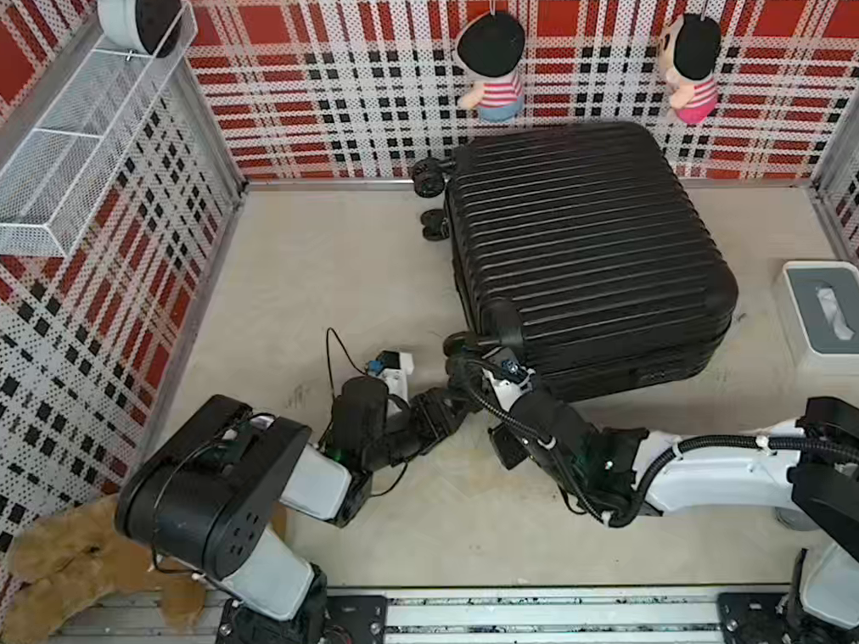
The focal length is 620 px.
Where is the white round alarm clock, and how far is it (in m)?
(138, 1), 0.794 m
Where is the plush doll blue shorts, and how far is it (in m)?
(489, 44), 0.941 m
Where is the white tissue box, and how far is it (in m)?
(830, 316), 0.979 m
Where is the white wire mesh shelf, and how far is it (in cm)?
(44, 204), 69.7 cm
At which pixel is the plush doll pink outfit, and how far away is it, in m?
(690, 46), 0.963 m
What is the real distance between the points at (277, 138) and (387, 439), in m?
0.683
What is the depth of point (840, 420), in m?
0.485
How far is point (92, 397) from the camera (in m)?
0.854
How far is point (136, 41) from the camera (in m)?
0.814
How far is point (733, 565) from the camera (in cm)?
80.1
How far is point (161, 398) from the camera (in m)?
1.002
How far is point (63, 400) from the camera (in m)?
0.798
